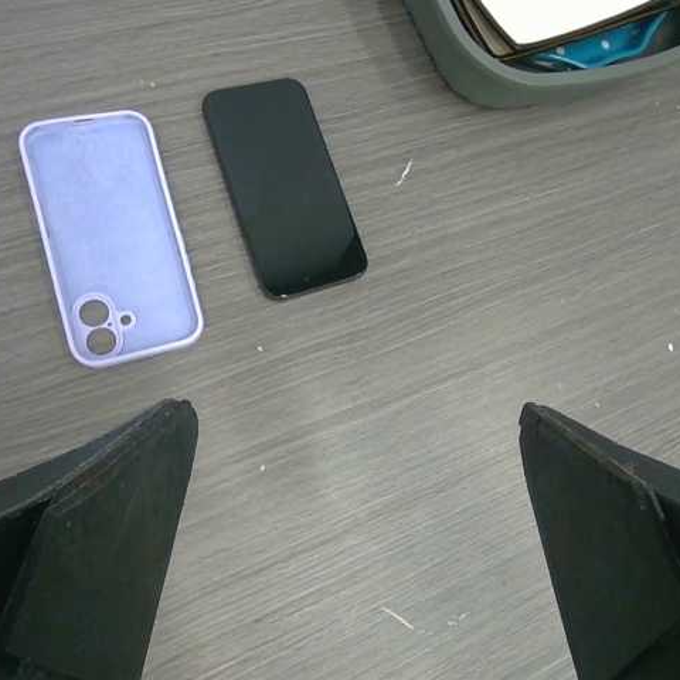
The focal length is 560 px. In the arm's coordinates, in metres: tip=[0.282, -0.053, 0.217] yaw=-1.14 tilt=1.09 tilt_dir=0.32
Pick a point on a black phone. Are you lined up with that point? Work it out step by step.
Black phone: at (284, 186)
Going straight down, the gripper lands at: (289, 435)
Offset right in the image ≈ -0.009 m
Offset up in the image ≈ 0.159 m
Image right, in the arm's axes = (cos(yaw), sin(yaw)) = (cos(-1.14), sin(-1.14)) = (0.418, -0.909)
Image up, in the arm's axes = (-sin(yaw), cos(yaw)) = (0.909, 0.418)
Move = offset right · image right + offset up · image up = -0.009 · (0.418, -0.909) + 0.159 · (0.909, 0.418) = (0.141, 0.075) m
New position = tip + move = (0.282, -0.053) + (0.141, 0.075) = (0.423, 0.022) m
Length of the move = √(0.141² + 0.075²) = 0.160 m
Lined up (within 0.02 m)? 0.160 ≥ 0.02, so no
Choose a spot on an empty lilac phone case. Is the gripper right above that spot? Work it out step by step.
Empty lilac phone case: at (108, 233)
Going straight down, the gripper lands at: (289, 435)
Offset right in the image ≈ -0.114 m
Offset up in the image ≈ 0.119 m
Image right, in the arm's axes = (cos(yaw), sin(yaw)) = (cos(-1.14), sin(-1.14)) = (0.418, -0.909)
Image up, in the arm's axes = (-sin(yaw), cos(yaw)) = (0.909, 0.418)
Move = offset right · image right + offset up · image up = -0.114 · (0.418, -0.909) + 0.119 · (0.909, 0.418) = (0.061, 0.153) m
New position = tip + move = (0.282, -0.053) + (0.061, 0.153) = (0.343, 0.100) m
Length of the move = √(0.061² + 0.153²) = 0.165 m
Lined up (within 0.02 m)? 0.165 ≥ 0.02, so no
